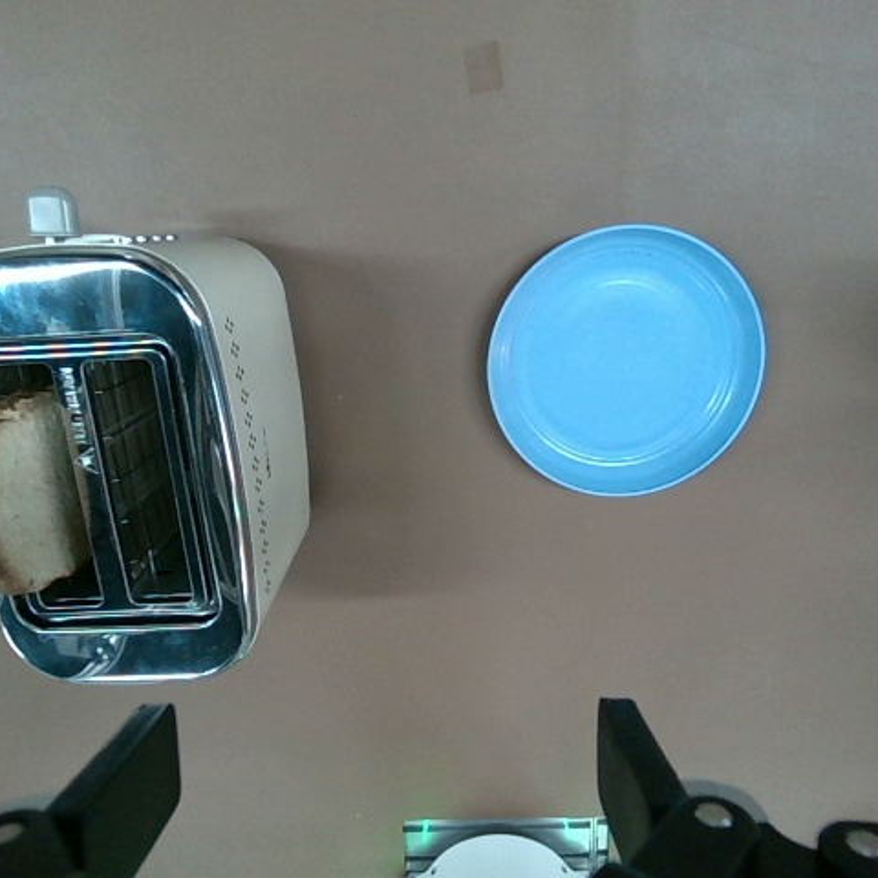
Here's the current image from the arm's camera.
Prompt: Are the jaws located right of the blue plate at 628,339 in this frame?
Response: nope

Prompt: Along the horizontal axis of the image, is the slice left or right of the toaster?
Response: left

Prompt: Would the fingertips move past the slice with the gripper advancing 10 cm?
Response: nope

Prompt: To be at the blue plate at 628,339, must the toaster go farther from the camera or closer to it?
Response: farther

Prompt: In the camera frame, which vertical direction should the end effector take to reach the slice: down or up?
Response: up

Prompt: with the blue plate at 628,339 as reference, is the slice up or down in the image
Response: down

